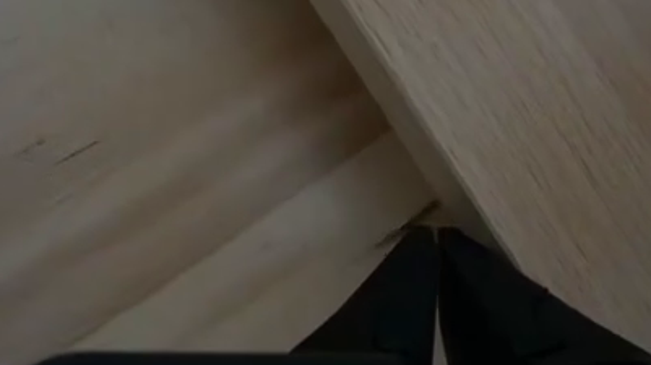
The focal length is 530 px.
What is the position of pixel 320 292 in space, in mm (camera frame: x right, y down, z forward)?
(-1, 25, 123)

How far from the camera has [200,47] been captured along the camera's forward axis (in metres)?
0.122

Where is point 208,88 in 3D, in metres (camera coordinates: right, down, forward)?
(-0.026, -0.021, 0.121)

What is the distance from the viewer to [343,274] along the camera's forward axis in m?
0.124

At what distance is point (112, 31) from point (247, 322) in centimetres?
6.9

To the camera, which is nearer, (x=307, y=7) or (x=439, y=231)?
(x=439, y=231)

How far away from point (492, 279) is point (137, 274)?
75mm

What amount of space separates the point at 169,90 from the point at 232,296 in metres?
0.047

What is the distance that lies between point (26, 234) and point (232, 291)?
0.042m

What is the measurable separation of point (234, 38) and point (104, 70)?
0.093ft

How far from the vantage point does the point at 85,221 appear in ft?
0.375

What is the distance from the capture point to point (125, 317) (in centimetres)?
11.4

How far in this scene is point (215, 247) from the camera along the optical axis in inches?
4.69

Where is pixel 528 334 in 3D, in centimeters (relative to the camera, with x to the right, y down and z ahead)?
(2.4, 1.8, 6.0)

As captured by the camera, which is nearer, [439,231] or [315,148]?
[439,231]

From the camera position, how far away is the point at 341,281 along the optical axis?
0.124 m

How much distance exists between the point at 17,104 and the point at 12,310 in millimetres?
41

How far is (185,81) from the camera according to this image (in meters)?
0.120

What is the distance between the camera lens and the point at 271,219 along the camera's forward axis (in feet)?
0.400

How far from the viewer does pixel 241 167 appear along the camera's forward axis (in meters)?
0.122

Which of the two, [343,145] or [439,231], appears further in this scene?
[343,145]
